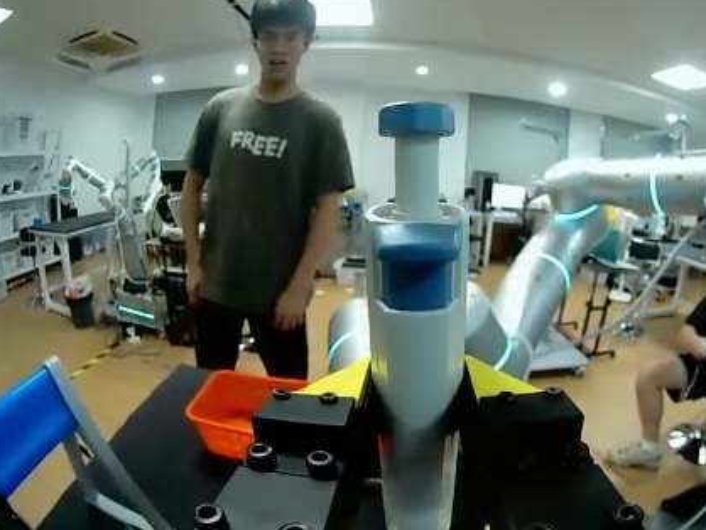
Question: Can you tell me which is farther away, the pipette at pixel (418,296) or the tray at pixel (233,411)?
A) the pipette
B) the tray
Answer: B)

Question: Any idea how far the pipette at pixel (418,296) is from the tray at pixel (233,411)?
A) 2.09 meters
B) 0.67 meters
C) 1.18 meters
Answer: B)

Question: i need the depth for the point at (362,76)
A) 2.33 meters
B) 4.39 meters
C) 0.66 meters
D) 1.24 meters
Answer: B)

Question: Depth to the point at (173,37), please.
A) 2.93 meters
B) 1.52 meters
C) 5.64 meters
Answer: A)

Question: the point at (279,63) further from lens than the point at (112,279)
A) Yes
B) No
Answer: B)

